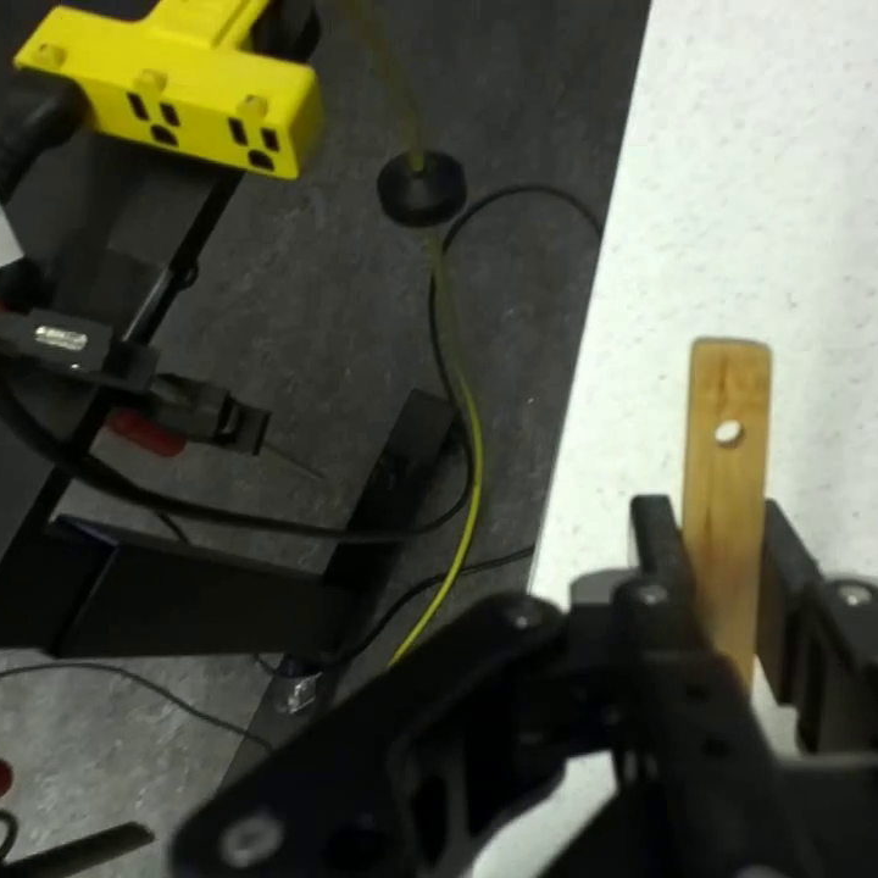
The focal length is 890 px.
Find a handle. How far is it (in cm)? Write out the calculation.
Position in the image: (727, 489)
Opposite edges: (682, 511), (763, 515)
Size in pixels = sqrt((763 - 682)**2 + (515 - 511)**2) = 81 px
Actual size ~ 1.3 cm
Depth = focal length * actual size / size in pixels = 890 * 1.3 / 81 = 14.3 cm
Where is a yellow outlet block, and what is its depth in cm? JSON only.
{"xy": [172, 93], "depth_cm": 32.2}
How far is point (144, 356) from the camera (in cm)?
32.6
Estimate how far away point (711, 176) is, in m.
0.348
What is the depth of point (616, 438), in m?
0.327
